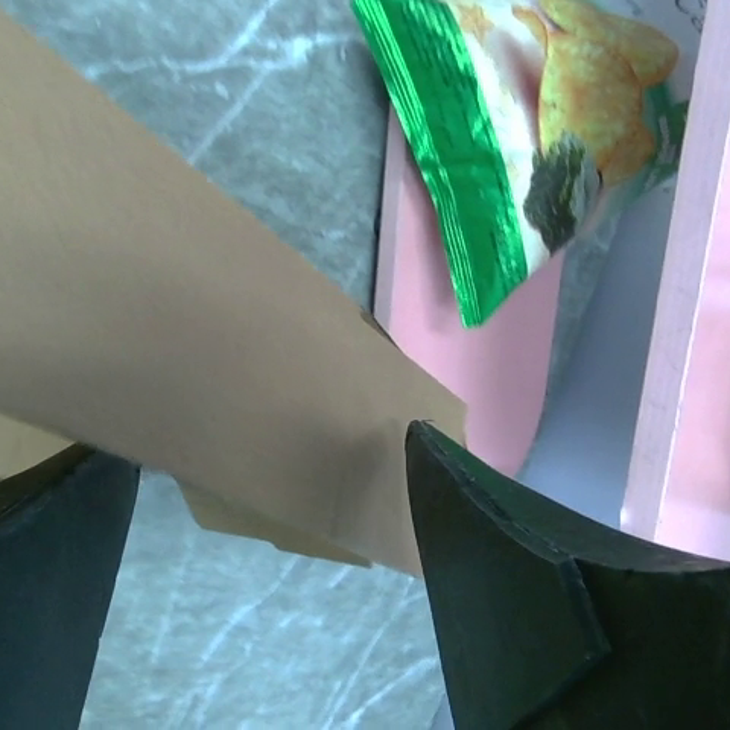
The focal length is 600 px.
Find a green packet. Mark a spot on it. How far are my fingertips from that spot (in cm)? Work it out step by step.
Where the fingertips would meet: at (269, 436), depth ≈ 14.9 cm
Green packet: at (542, 110), depth ≈ 29.7 cm
Forward = object depth - fingertip depth = 29.7 - 14.9 = 14.8 cm
Right of the fingertips ≈ 13.1 cm
Down from the fingertips ≈ -14.4 cm
Total distance = √(forward² + right² + down²) = √(14.8² + 13.1² + (-14.4)²) = 24.5 cm
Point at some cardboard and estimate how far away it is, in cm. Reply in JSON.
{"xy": [8, 247], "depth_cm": 8.9}
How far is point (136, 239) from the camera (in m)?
0.106
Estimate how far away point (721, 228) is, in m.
0.225
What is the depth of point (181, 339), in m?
0.112
